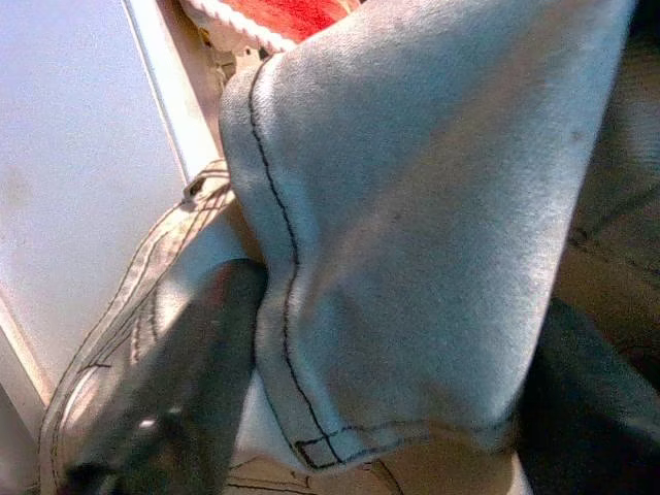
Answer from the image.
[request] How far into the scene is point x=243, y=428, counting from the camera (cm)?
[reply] 8.3 cm
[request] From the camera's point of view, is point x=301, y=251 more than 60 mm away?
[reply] yes
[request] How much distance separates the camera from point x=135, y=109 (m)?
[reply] 0.236 m
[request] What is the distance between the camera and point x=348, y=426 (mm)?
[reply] 77 mm
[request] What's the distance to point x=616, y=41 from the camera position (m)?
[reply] 0.057 m
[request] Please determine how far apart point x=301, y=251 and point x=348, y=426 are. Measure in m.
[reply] 0.035 m
